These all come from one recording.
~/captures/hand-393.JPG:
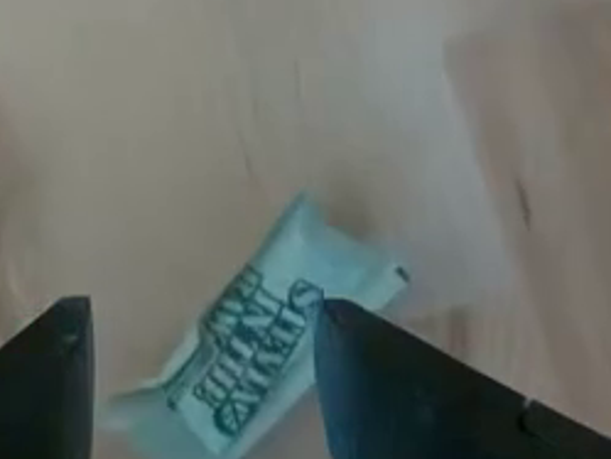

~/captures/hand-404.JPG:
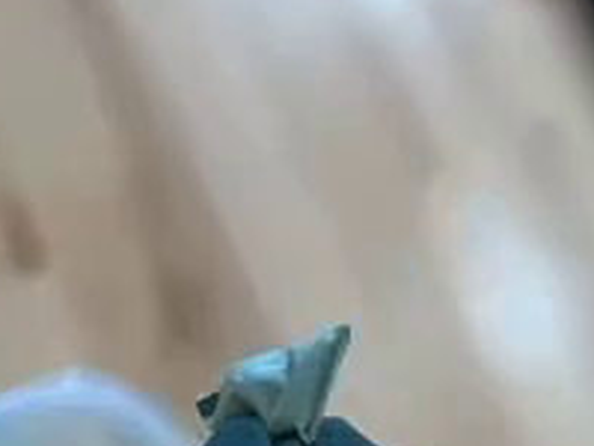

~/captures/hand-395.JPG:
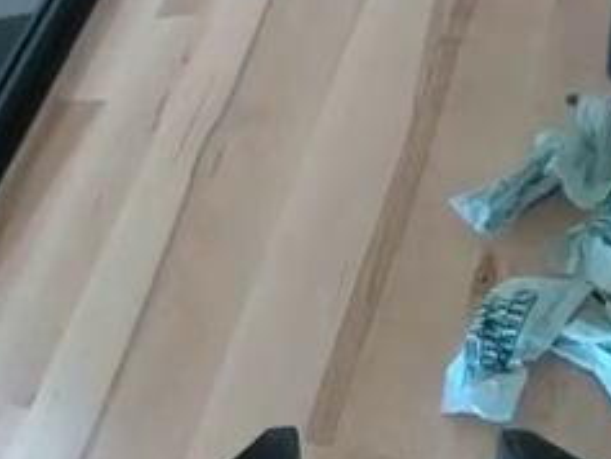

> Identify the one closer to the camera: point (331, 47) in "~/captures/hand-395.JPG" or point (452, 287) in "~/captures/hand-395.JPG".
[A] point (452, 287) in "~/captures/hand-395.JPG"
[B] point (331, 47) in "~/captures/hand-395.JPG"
[A] point (452, 287) in "~/captures/hand-395.JPG"
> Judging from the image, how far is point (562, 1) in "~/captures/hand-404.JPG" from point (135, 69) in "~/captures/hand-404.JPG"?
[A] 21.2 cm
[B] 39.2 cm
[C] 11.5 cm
[A] 21.2 cm
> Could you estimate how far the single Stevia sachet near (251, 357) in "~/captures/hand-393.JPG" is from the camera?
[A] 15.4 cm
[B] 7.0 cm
[A] 15.4 cm
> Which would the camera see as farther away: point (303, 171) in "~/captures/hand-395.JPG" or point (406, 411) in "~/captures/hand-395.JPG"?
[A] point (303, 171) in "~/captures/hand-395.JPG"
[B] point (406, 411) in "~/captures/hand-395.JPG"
[A] point (303, 171) in "~/captures/hand-395.JPG"
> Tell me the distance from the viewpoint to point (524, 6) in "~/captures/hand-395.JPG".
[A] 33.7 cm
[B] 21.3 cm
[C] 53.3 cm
[A] 33.7 cm
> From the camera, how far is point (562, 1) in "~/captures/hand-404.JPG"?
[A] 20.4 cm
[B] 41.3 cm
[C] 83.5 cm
[B] 41.3 cm
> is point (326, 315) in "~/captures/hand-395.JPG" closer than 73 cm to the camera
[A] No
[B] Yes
[B] Yes
